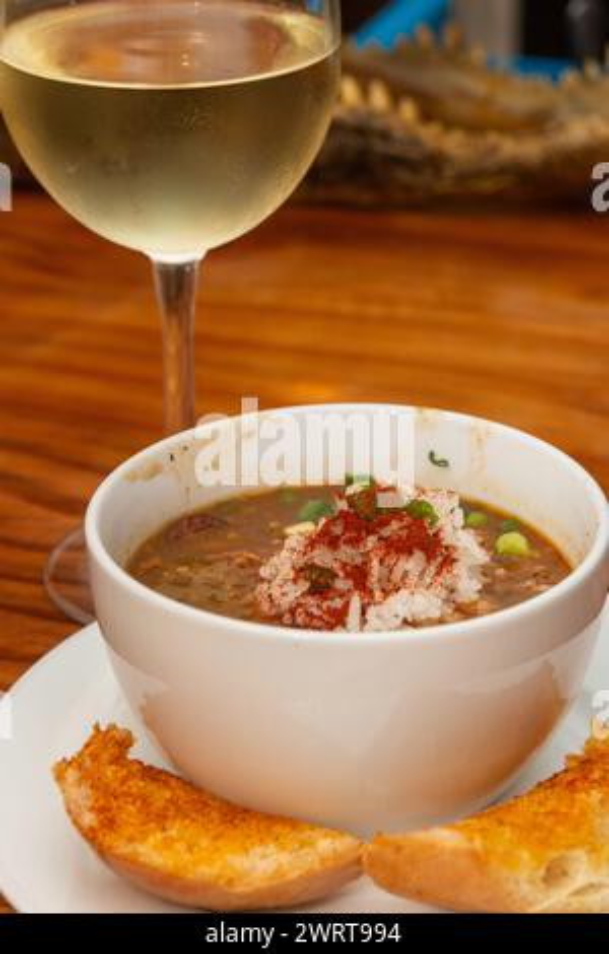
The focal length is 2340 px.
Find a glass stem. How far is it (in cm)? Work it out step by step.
Location: (177, 339)
Edge pixels: (175, 262), (179, 429)
Size in the image = √((179 − 175)² + (429 − 262)²) = 167 px
True size ≈ 4.9 cm
Depth = focal length × true size / size in the image = 2340 × 4.9 / 167 = 68.7 cm
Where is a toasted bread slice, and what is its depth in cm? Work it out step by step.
Location: (193, 837)
Edge pixels: (55, 776), (335, 890)
Size in the image = √((335 − 55)² + (890 − 776)²) = 302 px
True size ≈ 6.4 cm
Depth = focal length × true size / size in the image = 2340 × 6.4 / 302 = 49.6 cm
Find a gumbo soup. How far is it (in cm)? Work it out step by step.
Location: (348, 559)
Edge pixels: (132, 559), (567, 563)
Size in the image = √((567 − 132)² + (563 − 559)²) = 435 px
True size ≈ 9.9 cm
Depth = focal length × true size / size in the image = 2340 × 9.9 / 435 = 53.3 cm
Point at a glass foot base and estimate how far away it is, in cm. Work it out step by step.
Location: (70, 579)
Edge pixels: (68, 534), (76, 622)
Size in the image = √((76 − 68)² + (622 − 534)²) = 88 px
True size ≈ 2.4 cm
Depth = focal length × true size / size in the image = 2340 × 2.4 / 88 = 63.8 cm
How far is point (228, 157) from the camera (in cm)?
63.0
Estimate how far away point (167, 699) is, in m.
0.508
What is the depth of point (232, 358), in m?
0.796
